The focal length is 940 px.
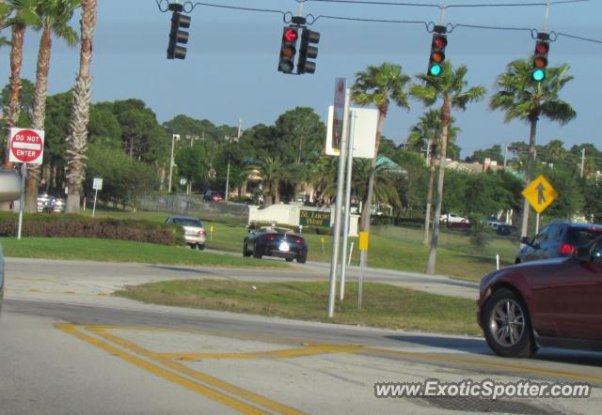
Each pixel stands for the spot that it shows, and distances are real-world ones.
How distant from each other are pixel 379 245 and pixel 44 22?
27.9m

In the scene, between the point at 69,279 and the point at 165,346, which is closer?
the point at 165,346

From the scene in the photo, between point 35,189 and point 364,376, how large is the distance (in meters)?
32.8

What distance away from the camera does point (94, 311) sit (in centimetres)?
1466

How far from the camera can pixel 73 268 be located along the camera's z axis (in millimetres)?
24031

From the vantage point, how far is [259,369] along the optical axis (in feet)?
29.3

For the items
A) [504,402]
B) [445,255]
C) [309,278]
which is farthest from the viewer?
[445,255]

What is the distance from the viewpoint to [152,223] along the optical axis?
36.0m

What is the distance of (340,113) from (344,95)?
1.05 ft

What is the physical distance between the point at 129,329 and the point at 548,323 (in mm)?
5184

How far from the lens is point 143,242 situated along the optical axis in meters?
34.5

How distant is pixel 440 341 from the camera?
13.1 meters

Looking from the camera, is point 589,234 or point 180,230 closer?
point 589,234

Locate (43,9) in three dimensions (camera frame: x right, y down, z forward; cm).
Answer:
(-1055, -812, 3838)

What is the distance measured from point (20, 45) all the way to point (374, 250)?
2524 centimetres

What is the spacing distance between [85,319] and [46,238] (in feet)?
61.5

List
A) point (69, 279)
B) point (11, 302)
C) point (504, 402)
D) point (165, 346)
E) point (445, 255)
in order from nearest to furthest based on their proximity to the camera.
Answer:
1. point (504, 402)
2. point (165, 346)
3. point (11, 302)
4. point (69, 279)
5. point (445, 255)

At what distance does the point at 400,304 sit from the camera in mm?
21031

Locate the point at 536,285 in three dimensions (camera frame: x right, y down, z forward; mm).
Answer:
(2631, 877, 10445)

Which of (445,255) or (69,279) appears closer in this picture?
(69,279)

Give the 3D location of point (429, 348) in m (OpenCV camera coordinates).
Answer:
(1.58, 1.75, 11.53)

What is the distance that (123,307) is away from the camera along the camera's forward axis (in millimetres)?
16188

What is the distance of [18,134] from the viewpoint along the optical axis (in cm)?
2798
